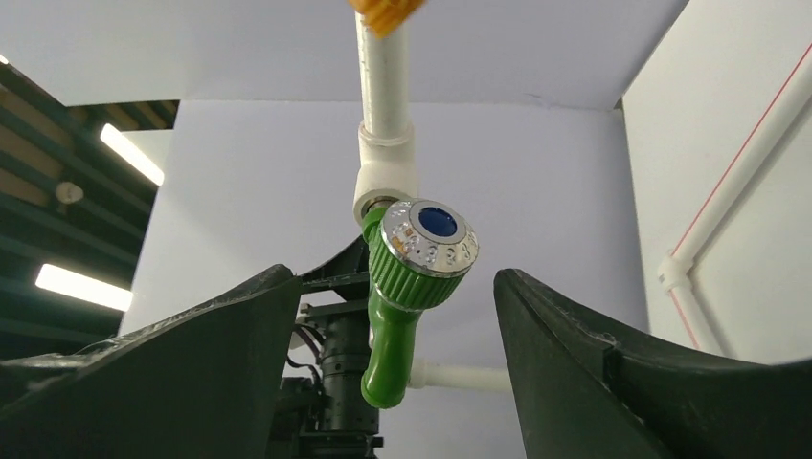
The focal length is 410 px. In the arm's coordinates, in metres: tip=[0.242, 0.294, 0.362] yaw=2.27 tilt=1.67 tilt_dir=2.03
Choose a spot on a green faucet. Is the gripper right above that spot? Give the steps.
Green faucet: pixel (418, 236)
Where the gripper would land: (441, 281)
Gap right in the image ≈ 0.008 m (as if seen from straight overhead; perspective puts the point's pixel left of the landing spot)
Gap up in the image ≈ -0.013 m (as if seen from straight overhead; perspective puts the point's pixel above the landing spot)
Image right, in the arm's axes = (cos(yaw), sin(yaw)) = (cos(2.27), sin(2.27)) = (-0.644, 0.765)
Image up, in the arm's axes = (-sin(yaw), cos(yaw)) = (-0.765, -0.644)
Move = gap right × image right + gap up × image up = 0.008 × (-0.644, 0.765) + (-0.013) × (-0.765, -0.644) = (0.005, 0.014) m
Goal = tip + move = (0.242, 0.294) + (0.005, 0.014) = (0.247, 0.308) m
Distance to move = √(0.005² + 0.014²) = 0.015 m
Lined up (within 0.02 m)? 0.015 < 0.02, so yes
